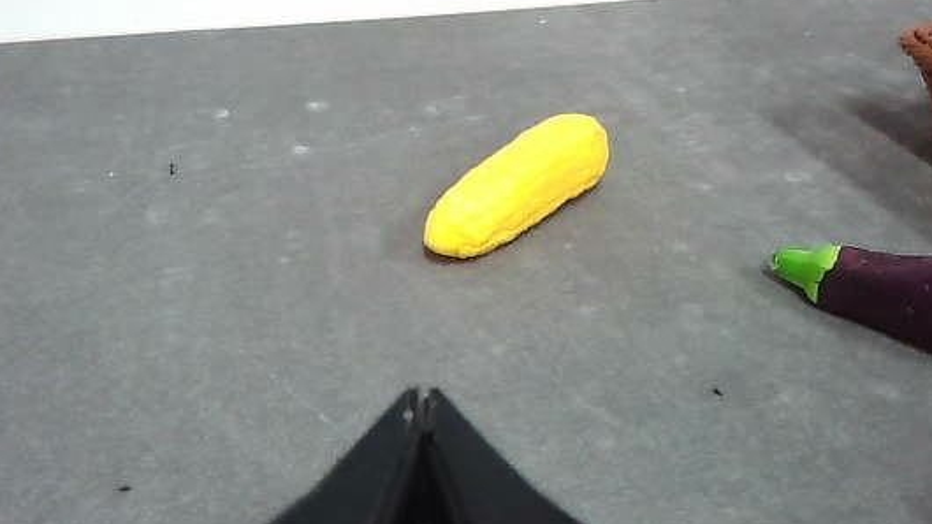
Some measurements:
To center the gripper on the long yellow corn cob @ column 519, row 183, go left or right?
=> Right.
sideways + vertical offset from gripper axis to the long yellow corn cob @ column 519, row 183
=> Right 4.7 centimetres; down 3.1 centimetres.
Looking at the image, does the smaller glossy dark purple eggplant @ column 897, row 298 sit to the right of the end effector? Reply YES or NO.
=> YES.
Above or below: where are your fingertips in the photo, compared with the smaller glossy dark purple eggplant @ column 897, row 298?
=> Below.
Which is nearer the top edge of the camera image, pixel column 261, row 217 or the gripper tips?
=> Pixel column 261, row 217.
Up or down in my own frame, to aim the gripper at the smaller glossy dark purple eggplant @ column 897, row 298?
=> Down.
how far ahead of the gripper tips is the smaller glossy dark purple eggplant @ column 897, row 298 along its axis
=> 18.2 centimetres.
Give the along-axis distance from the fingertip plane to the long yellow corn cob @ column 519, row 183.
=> 25.6 centimetres.
